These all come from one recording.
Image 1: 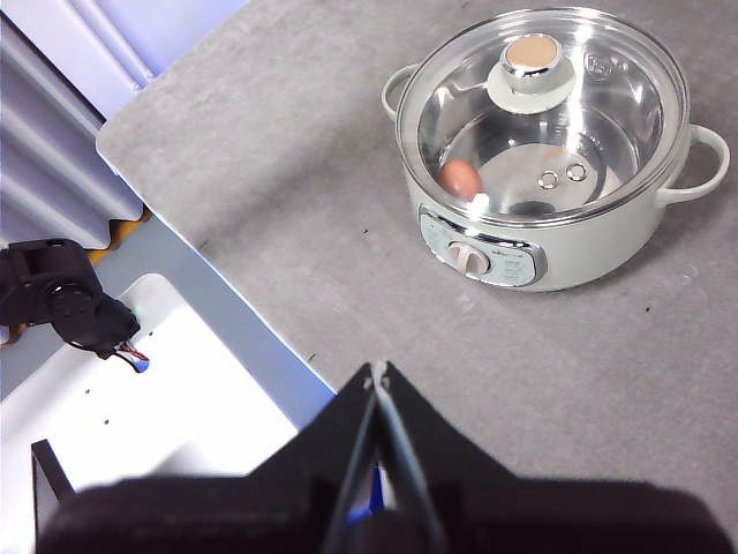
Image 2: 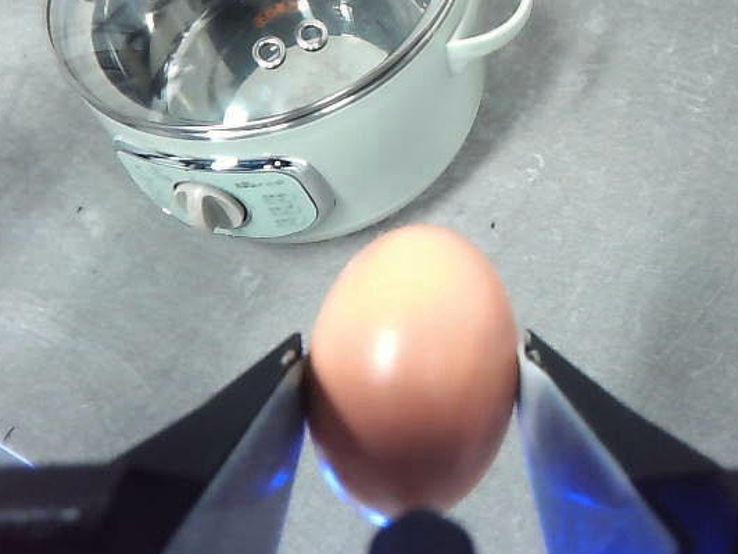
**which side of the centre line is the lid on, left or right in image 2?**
Left.

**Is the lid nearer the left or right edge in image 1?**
Right.

